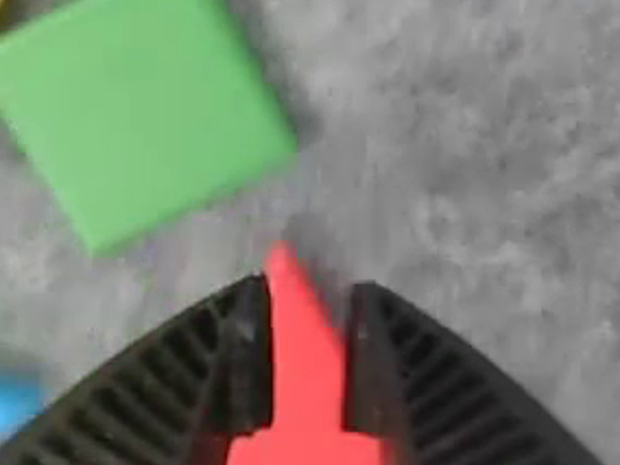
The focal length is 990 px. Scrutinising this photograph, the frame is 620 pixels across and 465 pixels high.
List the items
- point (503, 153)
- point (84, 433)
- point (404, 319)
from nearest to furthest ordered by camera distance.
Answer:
point (84, 433)
point (404, 319)
point (503, 153)

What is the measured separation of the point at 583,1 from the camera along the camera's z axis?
5.97 inches

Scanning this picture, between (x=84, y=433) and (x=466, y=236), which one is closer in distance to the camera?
(x=84, y=433)

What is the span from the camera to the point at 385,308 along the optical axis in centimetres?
12.5

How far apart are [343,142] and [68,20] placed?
0.150 ft

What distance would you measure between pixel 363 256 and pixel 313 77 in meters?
0.030

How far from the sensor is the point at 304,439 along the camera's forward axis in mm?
165

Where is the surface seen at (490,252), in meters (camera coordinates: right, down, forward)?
(0.029, 0.003, 0.162)

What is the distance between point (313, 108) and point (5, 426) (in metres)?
0.068

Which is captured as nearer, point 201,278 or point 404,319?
point 404,319

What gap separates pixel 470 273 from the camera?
163 mm

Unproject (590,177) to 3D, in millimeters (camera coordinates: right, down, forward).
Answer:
(45, -9, 159)

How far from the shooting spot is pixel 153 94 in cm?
14.7

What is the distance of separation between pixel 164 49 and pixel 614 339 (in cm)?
8.8

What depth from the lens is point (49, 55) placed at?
0.473 ft

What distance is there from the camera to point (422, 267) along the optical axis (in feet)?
0.533

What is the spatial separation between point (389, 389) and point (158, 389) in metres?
0.025

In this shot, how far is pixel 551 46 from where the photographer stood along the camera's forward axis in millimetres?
153

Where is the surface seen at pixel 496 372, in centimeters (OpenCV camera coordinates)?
(2.1, 1.5, 11.1)

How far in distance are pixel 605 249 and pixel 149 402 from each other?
0.088 metres

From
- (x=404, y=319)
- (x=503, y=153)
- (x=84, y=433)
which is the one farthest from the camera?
(x=503, y=153)

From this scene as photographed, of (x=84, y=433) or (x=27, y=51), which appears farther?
(x=27, y=51)

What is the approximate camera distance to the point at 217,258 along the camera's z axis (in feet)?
0.526
